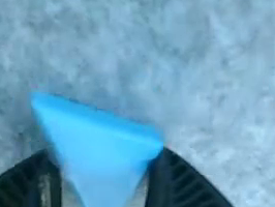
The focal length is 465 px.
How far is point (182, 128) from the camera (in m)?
0.114
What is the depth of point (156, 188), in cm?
10.9
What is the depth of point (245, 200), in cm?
12.9
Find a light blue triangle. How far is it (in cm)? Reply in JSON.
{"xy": [96, 139], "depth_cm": 10.8}
